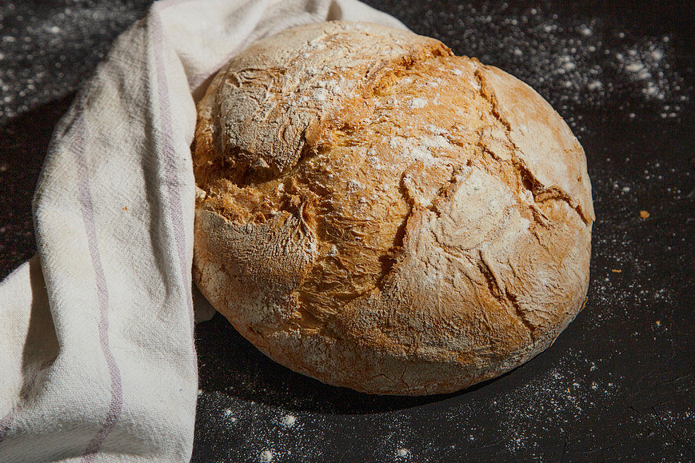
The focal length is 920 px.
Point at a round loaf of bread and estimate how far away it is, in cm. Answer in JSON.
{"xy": [386, 208], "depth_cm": 49.7}
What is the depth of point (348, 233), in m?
0.495
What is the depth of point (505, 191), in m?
0.513
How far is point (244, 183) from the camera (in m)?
0.524
